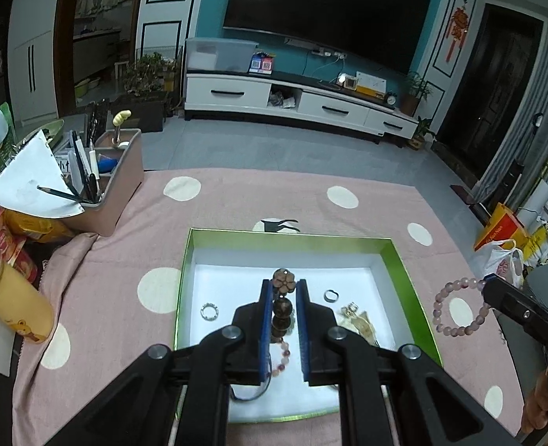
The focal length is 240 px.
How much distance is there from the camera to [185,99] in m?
1.490

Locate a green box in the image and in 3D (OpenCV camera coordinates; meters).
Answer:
(406, 291), at (0.174, 0.091, 0.275)

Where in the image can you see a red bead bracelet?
(284, 360)

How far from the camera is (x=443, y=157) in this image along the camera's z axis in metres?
2.245

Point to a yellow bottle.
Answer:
(12,302)

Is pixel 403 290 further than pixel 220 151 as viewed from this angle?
No

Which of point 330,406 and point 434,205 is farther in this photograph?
point 434,205

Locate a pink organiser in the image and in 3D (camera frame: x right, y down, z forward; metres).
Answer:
[113, 180], at (-0.242, -0.064, 0.302)

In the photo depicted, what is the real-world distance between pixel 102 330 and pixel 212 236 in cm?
18.9

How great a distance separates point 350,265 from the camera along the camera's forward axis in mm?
355

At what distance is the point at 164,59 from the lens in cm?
136.0

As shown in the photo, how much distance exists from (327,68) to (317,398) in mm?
2174

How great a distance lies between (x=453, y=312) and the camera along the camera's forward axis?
0.326 metres

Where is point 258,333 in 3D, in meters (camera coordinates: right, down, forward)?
(-0.006, 0.040, 0.081)

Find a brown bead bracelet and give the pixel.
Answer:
(283, 309)

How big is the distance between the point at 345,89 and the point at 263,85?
704 millimetres

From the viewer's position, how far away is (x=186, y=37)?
4.427 feet

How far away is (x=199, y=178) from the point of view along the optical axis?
446 millimetres

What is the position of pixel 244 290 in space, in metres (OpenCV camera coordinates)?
(-0.039, 0.087, 0.303)

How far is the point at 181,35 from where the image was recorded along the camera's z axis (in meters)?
1.327

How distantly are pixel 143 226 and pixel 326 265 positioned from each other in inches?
11.44

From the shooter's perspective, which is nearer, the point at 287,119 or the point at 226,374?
the point at 226,374
